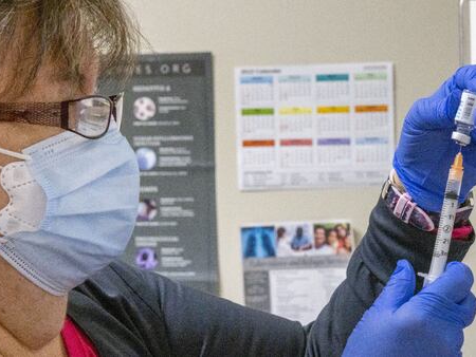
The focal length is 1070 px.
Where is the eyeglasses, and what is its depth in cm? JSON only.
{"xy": [56, 114], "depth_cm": 87.1}
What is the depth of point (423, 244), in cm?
94.4
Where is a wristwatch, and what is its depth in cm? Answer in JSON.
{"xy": [416, 211], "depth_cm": 94.3}
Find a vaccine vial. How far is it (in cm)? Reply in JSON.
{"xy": [465, 116], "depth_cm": 88.5}
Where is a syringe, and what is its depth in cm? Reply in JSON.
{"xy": [446, 221], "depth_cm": 91.1}
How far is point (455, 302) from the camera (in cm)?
91.2
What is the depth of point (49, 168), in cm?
87.2
